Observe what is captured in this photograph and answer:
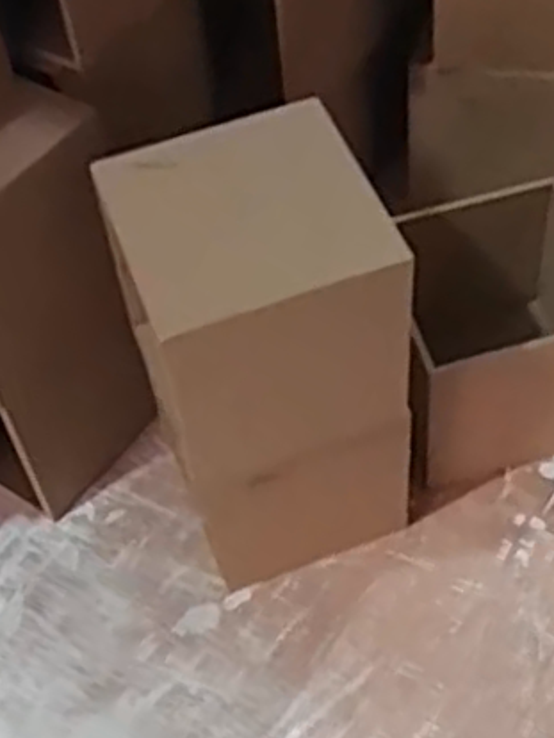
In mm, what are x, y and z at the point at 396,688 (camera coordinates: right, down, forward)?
(63, 168, 569)

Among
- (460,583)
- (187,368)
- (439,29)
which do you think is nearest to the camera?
(187,368)

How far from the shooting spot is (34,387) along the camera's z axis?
0.594 m

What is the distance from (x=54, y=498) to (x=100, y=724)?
139mm

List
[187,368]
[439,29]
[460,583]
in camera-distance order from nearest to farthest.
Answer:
1. [187,368]
2. [460,583]
3. [439,29]

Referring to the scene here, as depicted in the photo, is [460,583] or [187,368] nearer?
[187,368]

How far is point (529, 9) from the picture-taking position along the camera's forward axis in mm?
662

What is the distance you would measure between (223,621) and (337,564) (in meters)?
0.071

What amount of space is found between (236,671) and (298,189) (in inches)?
10.14

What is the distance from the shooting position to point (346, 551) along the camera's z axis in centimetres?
61.8

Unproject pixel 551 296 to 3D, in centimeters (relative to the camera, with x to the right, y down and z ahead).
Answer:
(16.2, -4.2, 66.4)

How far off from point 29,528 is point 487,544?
10.52 inches

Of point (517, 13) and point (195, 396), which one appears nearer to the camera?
point (195, 396)

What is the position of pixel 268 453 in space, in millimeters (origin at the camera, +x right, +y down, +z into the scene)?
(-4, 42, 537)

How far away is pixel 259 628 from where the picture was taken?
23.48 inches

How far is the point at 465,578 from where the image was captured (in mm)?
605

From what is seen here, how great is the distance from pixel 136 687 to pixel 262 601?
83mm

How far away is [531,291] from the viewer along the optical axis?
2.181 feet

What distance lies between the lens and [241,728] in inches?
22.01

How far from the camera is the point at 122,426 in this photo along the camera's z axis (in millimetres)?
663

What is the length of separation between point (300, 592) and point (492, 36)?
0.346 meters

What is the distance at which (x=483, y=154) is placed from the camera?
2.393 feet
